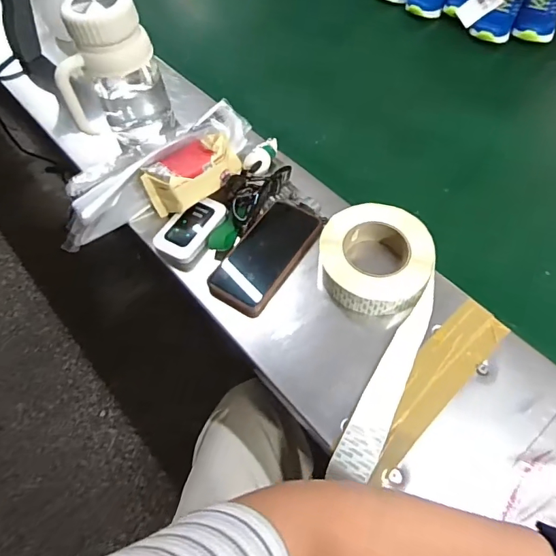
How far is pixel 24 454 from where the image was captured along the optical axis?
3.990 ft

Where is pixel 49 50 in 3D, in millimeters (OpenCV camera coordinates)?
(-432, -435, 867)

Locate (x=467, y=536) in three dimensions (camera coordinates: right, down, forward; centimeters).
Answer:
(14.3, 19.2, 35.5)

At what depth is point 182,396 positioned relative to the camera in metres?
1.217

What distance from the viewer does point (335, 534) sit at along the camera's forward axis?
13.16 inches

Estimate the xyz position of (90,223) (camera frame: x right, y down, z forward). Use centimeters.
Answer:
(-23.0, -7.0, 58.6)

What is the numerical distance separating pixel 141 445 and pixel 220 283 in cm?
77.8

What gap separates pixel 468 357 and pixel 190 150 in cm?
44.1

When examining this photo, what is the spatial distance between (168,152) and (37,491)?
3.114 feet

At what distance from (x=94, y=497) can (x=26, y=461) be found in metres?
0.197

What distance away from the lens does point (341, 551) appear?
1.105 ft

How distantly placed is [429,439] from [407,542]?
0.143m

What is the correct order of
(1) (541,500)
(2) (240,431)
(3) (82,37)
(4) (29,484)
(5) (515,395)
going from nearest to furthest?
(1) (541,500) → (5) (515,395) → (3) (82,37) → (2) (240,431) → (4) (29,484)

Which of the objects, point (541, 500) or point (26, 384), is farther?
point (26, 384)

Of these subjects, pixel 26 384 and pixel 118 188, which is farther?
pixel 26 384

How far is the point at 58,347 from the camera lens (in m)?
1.337

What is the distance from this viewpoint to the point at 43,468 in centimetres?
119.6

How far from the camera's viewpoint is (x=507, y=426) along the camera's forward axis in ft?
1.555

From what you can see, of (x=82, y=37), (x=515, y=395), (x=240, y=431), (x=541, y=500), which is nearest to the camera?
(x=541, y=500)

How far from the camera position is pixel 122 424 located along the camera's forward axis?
1227mm

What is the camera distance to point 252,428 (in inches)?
27.01

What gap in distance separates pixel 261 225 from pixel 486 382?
335mm

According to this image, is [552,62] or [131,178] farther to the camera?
[552,62]
